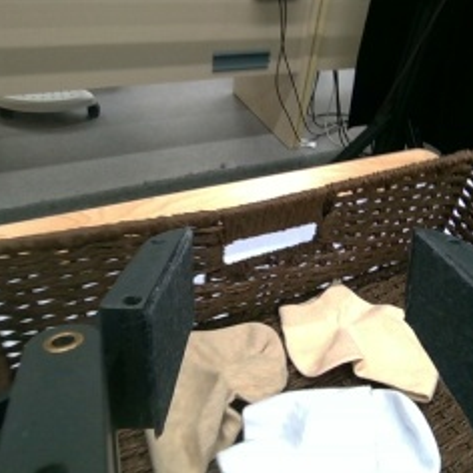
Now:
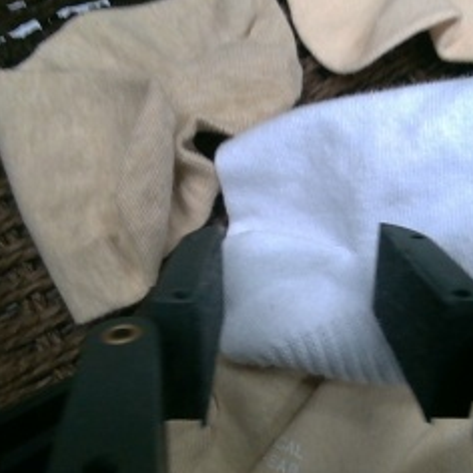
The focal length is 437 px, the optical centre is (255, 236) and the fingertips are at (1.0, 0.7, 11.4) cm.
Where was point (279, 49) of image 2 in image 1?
[277, 361]
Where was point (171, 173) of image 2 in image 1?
[221, 418]
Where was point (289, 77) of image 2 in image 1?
[280, 376]
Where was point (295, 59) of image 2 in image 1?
[284, 367]
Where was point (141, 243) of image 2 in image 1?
[202, 451]
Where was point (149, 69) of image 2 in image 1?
[214, 363]
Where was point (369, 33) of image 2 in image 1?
[322, 358]
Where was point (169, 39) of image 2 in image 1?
[225, 349]
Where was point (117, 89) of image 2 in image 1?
[200, 373]
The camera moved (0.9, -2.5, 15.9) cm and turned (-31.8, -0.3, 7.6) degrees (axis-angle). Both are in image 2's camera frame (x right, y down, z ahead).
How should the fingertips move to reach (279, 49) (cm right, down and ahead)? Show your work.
Same point in image 1: (277, 361)
Lens distortion: too large to triangulate
Depth by eye ≈ 14.8 cm
Right of the camera = (x - centre x) * depth / focal length = (279 - 255) * 14.8 / 437 = 0.8 cm
Down from the camera = (y - centre y) * depth / focal length = (49 - 236) * 14.8 / 437 = -6.3 cm
Offset = (right, down, depth) - fingertips = (0.8, -6.3, 14.8) - (1.0, 0.7, 11.4) = (-0.2, -7.0, 3.4) cm
Would closing now pinch that exact spot? no
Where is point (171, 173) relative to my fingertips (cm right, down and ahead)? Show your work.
Same point in image 1: (221, 418)
Lens distortion: small
With the camera's turn undone = (221, 418) rotated by (31.8, 0.3, -7.6) degrees = (233, 169)
Disparity in x = 233 - 171 = 62 px
Pixels from centre = 233 - 255 = -22 px
Depth = (focal length * move right - pixels from centre * move ahead) / disparity = (437 * 0.9 - (-22) * 15.9) / 62 = (393.3 - (-349.8)) / 62 = 743.1 / 62 = 12.0 cm
Right of the camera = (x - centre x) * depth / focal length = (171 - 255) * 12.0 / 437 = -2.3 cm
Down from the camera = (y - centre y) * depth / focal length = (173 - 236) * 12.0 / 437 = -1.7 cm
Offset = (right, down, depth) - fingertips = (-2.3, -1.7, 12.0) - (1.0, 0.7, 11.4) = (-3.3, -2.4, 0.6) cm
Would closing now pinch that exact spot? no
